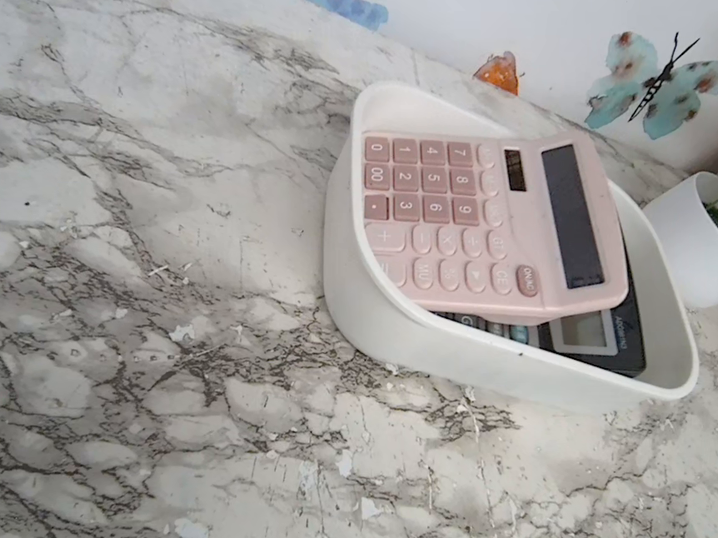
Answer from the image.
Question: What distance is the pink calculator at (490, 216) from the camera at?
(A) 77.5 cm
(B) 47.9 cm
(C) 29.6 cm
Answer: (C) 29.6 cm

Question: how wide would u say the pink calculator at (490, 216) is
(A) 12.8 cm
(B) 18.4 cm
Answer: (A) 12.8 cm

